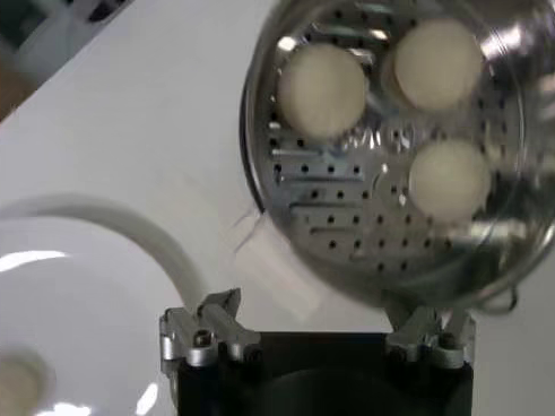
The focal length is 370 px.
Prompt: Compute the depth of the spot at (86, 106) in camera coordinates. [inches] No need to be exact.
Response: 17

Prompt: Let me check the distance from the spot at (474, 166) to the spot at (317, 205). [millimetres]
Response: 140

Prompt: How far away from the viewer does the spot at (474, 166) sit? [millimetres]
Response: 308

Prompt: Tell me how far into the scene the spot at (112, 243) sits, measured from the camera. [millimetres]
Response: 434

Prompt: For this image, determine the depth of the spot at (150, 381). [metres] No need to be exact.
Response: 0.47

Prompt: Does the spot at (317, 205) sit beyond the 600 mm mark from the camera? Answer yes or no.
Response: no

